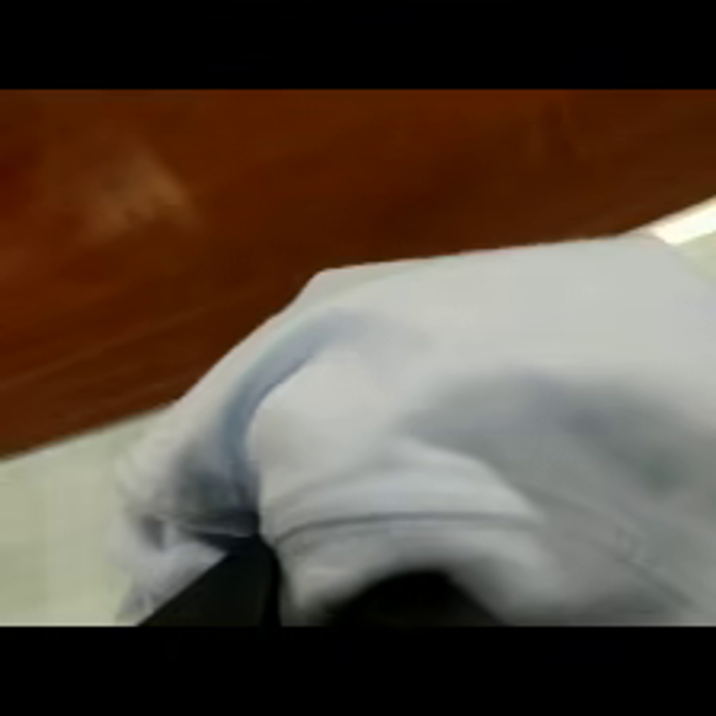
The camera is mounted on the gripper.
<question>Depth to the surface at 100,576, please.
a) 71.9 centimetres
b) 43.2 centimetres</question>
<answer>b</answer>
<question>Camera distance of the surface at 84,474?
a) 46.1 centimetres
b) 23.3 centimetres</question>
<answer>a</answer>
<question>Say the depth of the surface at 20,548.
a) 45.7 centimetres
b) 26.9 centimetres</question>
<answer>a</answer>
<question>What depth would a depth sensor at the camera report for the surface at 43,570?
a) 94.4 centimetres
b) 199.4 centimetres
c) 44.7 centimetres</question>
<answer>c</answer>
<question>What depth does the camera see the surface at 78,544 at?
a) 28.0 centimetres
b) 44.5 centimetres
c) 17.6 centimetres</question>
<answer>b</answer>
